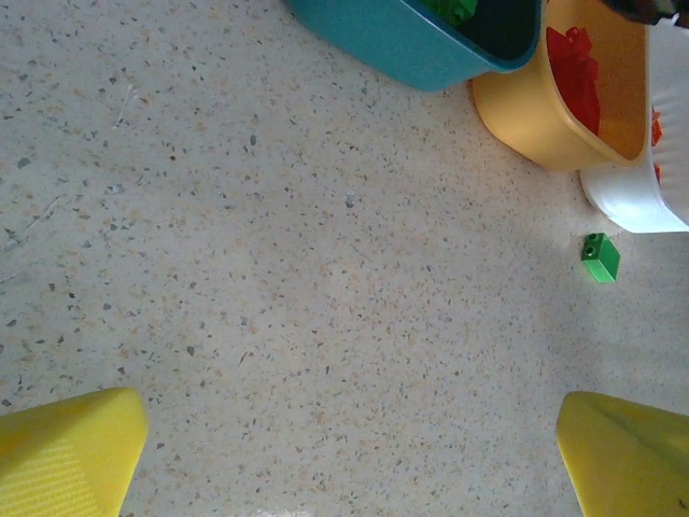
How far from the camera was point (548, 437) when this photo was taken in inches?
13.29

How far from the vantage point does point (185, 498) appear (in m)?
0.177

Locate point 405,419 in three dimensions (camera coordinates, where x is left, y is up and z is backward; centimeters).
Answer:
(-3.7, -9.7, -25.2)

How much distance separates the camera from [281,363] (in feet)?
0.683

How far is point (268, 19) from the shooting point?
0.722ft

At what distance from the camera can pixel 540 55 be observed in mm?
253

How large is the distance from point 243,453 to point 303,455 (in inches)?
1.27

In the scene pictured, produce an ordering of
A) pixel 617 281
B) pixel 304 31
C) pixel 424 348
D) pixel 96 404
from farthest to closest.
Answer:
pixel 617 281, pixel 424 348, pixel 304 31, pixel 96 404

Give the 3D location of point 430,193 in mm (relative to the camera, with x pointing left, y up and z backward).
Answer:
(-57, 43, -280)

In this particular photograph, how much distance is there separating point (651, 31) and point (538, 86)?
0.309 metres

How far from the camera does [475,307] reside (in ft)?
0.977

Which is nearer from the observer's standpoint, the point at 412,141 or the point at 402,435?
the point at 402,435

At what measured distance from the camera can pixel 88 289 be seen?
163mm

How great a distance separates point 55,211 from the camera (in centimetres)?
15.9

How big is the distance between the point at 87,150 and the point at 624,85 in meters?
0.410

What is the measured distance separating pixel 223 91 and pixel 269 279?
0.310ft

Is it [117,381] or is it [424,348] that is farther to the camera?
[424,348]

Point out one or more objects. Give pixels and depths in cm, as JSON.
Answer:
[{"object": "white tray", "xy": [635, 205], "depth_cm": 36.3}, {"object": "orange tray", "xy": [517, 108], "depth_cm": 28.3}]
